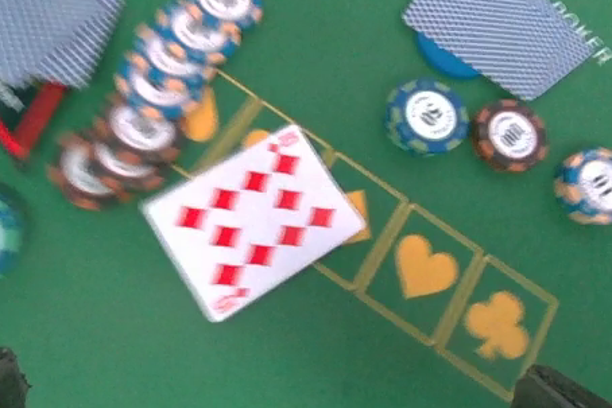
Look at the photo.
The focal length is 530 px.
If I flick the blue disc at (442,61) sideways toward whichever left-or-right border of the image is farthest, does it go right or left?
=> Left.
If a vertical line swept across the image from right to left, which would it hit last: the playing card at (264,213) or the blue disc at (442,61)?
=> The playing card.
